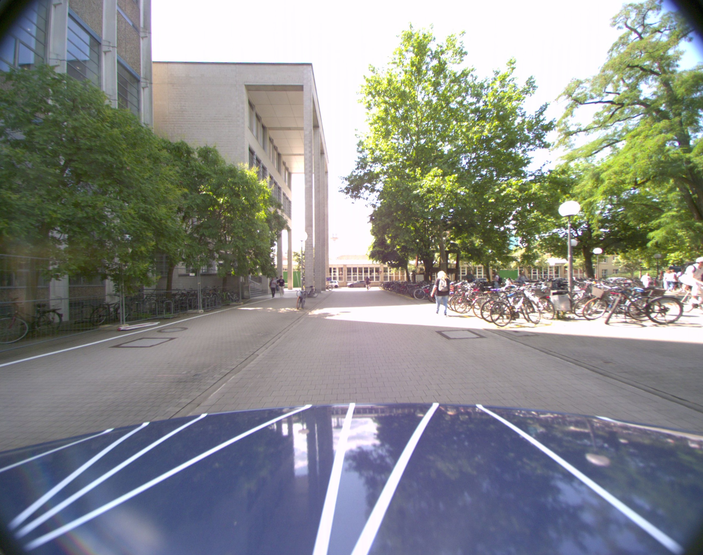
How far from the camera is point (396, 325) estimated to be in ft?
26.9

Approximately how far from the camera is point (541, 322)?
7725 millimetres

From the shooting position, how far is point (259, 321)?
953 centimetres

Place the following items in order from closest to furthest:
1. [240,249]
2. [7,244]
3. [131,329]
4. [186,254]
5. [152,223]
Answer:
[7,244] → [152,223] → [131,329] → [186,254] → [240,249]

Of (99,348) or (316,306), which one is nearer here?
(99,348)

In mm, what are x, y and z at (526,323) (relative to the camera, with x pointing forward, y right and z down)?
(7460, 5258, 1296)

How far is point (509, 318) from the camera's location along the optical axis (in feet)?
22.4

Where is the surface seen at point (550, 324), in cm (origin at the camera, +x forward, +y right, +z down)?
(724, 581, 130)

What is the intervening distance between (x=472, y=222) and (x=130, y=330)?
23409 millimetres

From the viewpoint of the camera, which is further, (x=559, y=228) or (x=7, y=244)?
(x=559, y=228)

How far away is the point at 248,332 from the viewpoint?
24.9 ft

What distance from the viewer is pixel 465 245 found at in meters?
26.2

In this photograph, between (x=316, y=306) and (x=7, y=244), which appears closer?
(x=7, y=244)

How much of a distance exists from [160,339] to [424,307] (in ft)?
34.2

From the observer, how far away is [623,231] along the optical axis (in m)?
29.1

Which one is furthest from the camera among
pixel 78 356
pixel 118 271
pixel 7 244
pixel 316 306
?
pixel 316 306

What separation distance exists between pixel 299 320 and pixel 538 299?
27.4 ft

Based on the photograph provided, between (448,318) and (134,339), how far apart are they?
9.77 meters

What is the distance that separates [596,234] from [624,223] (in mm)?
3168

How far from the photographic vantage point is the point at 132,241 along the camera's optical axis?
6.51m

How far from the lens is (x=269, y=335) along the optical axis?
733cm

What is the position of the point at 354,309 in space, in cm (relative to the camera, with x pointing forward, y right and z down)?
(1247, 8, 148)

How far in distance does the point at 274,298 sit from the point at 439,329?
16.0 m
